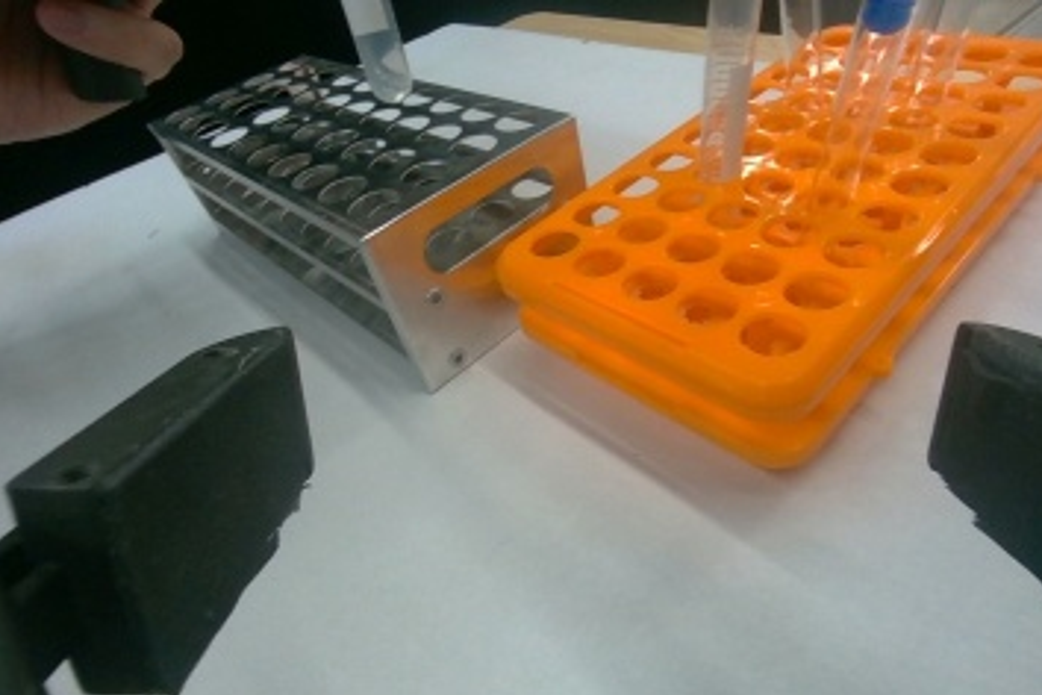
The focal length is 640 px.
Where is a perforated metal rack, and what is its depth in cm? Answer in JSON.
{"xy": [381, 195], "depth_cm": 23.2}
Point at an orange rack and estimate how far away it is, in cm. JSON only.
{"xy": [740, 293], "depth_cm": 19.2}
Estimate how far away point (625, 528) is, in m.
0.197
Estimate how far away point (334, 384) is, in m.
0.273
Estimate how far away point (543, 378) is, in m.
0.253
